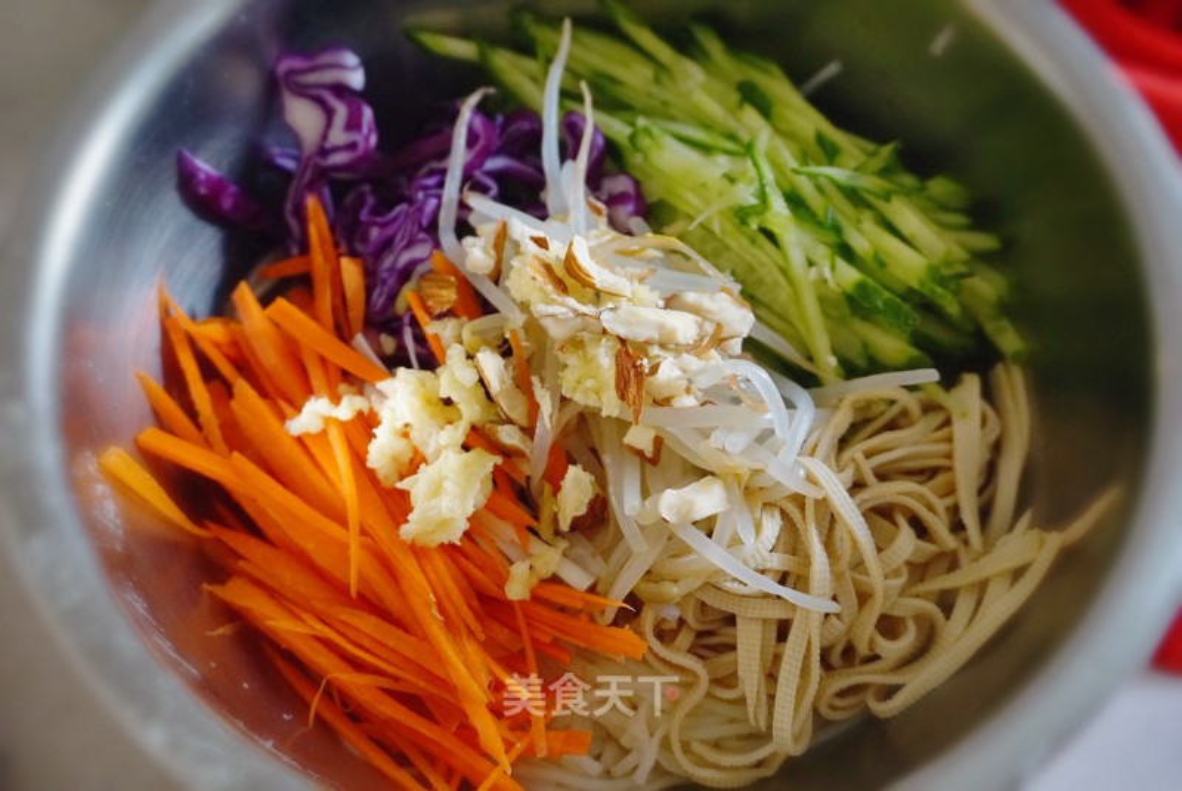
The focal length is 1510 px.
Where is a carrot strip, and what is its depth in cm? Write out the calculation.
Pixel: (342, 467)
Endpoints: (306, 349), (356, 595)
Size in the image = √((356 − 306)² + (595 − 349)²) = 251 px
True size ≈ 4.9 cm
Depth = focal length × true size / size in the image = 1510 × 4.9 / 251 = 29.5 cm
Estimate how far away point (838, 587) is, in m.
0.300
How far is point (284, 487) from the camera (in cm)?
30.1
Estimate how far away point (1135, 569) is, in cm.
26.0
